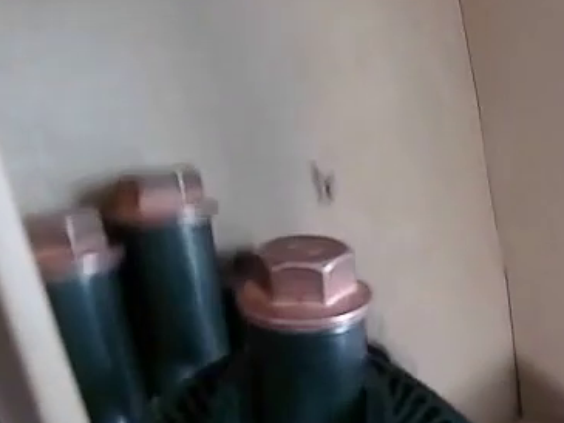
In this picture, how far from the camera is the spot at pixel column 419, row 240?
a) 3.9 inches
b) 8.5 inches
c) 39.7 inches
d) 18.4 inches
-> b
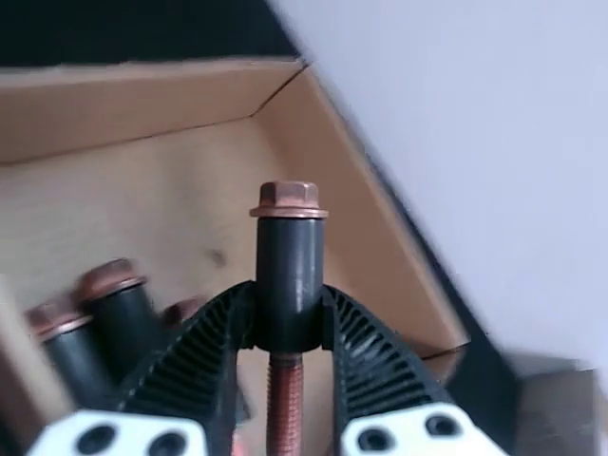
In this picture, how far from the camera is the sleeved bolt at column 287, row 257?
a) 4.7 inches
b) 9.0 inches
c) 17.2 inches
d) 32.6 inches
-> a
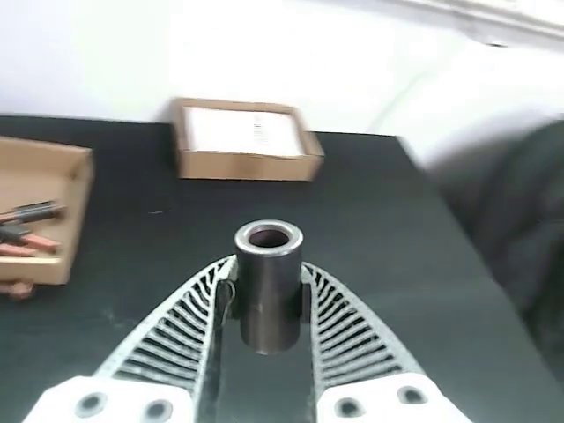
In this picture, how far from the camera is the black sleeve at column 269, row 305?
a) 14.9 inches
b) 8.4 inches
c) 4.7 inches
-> c
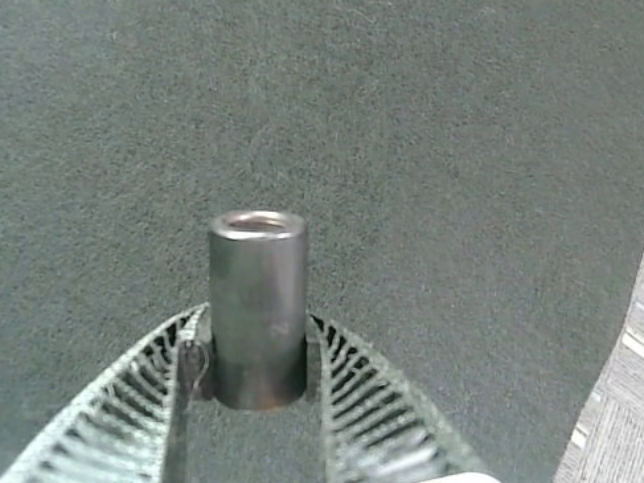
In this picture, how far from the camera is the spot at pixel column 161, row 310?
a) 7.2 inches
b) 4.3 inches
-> a
